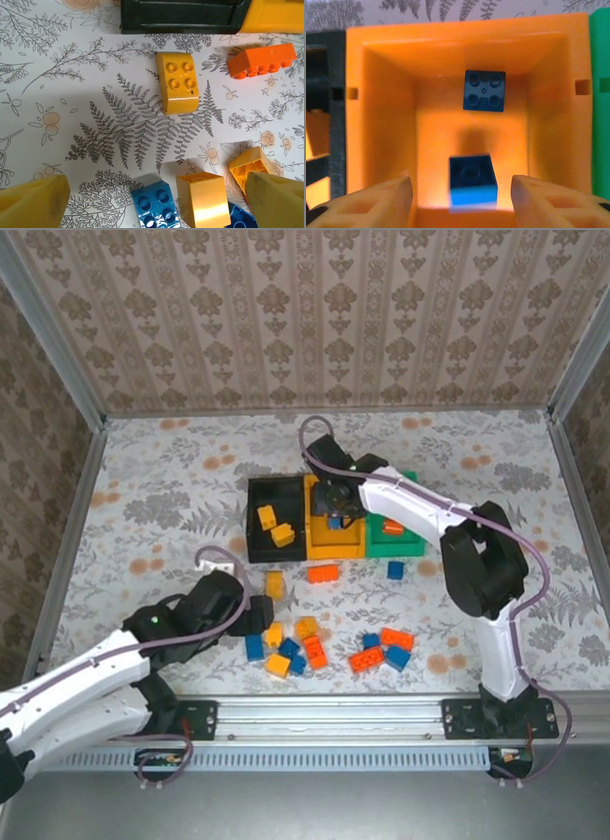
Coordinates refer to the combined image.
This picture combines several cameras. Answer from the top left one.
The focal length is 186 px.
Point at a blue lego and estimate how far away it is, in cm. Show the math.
Pixel: (154, 206)
Edge pixels: (137, 213), (174, 203)
Size in the image = sqrt((174 - 137)^2 + (213 - 203)^2) = 38 px
Real size ≈ 3.1 cm
Distance = focal length * real size / size in the image = 186 * 3.1 / 38 = 15.2 cm
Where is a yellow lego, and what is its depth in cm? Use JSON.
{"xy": [201, 200], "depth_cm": 14.6}
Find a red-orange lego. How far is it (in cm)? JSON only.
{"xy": [261, 59], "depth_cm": 18.5}
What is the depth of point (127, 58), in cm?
18.4
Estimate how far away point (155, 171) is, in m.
0.173
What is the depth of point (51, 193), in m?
0.080
